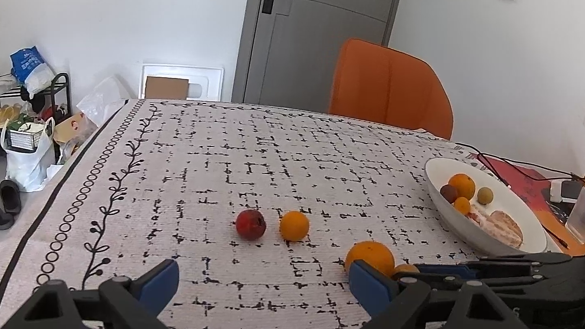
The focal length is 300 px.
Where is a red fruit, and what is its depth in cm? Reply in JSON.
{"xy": [251, 225], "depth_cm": 23.2}
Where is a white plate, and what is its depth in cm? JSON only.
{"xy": [438, 171], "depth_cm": 36.6}
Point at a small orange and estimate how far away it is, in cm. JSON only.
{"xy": [373, 253], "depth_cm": 20.8}
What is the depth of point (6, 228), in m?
1.013
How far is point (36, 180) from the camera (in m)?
1.234
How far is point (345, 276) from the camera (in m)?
0.226
